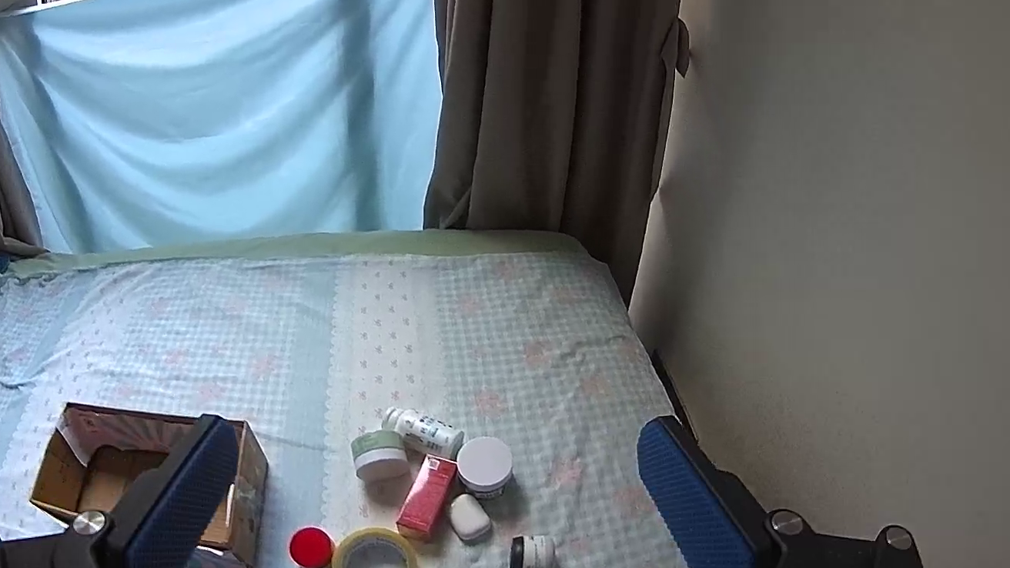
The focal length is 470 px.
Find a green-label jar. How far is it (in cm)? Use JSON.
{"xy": [380, 452], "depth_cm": 54.4}
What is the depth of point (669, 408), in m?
0.65
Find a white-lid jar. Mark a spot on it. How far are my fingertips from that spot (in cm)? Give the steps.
Where the fingertips would meet: pixel (439, 417), depth: about 12.9 cm
White-lid jar: pixel (484, 467), depth: about 53.6 cm
Forward = object depth - fingertip depth = 53.6 - 12.9 = 40.7 cm
Right of the fingertips: about 5.7 cm
Down from the fingertips: about 17.9 cm
Straight-line distance = sqrt(forward^2 + right^2 + down^2) = sqrt(40.7^2 + 5.7^2 + 17.9^2) = 44.8 cm
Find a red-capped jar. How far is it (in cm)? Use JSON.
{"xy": [312, 549], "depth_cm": 47.0}
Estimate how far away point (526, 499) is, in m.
0.55
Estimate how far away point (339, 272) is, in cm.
88.0
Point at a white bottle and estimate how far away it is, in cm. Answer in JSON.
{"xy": [424, 428], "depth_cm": 59.0}
